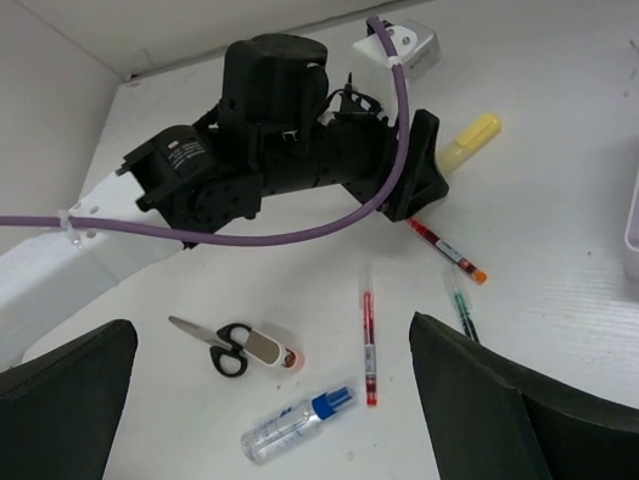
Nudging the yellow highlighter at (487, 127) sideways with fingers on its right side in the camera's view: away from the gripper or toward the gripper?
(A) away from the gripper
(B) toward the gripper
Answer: B
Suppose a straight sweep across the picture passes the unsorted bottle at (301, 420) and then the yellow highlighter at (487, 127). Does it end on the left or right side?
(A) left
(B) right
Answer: B
